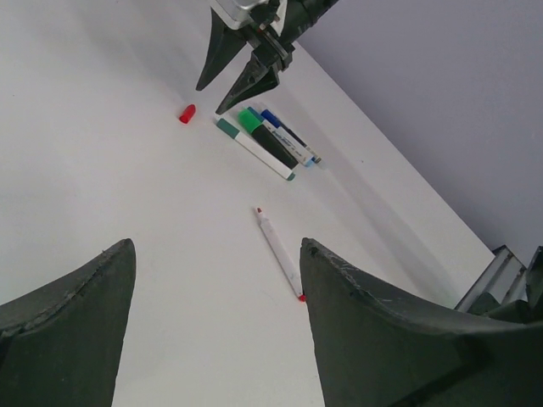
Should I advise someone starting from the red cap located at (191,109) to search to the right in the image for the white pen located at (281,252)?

yes

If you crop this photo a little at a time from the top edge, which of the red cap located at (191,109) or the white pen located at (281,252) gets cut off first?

the red cap

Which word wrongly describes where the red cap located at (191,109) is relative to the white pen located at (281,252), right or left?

right

